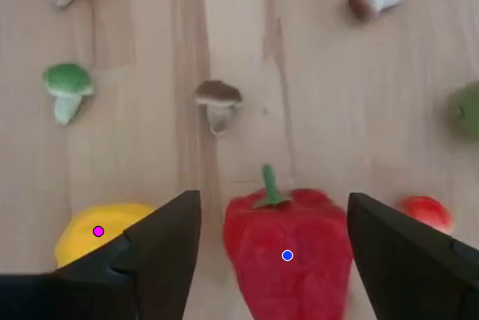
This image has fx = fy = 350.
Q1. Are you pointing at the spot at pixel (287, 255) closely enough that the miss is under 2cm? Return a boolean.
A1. False

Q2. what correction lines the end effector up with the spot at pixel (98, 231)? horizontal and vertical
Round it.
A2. To aim the arm at the spot at pixel (98, 231), jog it 9cm left and 5cm down.

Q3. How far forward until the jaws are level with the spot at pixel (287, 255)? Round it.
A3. The remaining forward travel before the fingers are even with the spot at pixel (287, 255) is 3cm.

